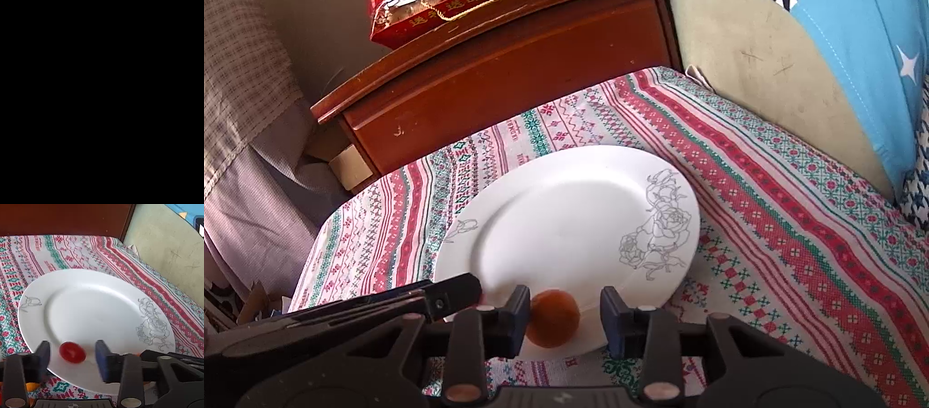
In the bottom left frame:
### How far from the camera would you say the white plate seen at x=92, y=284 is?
30.2 centimetres

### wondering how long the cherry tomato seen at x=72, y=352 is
2.8 centimetres

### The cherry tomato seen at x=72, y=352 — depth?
18.7 centimetres

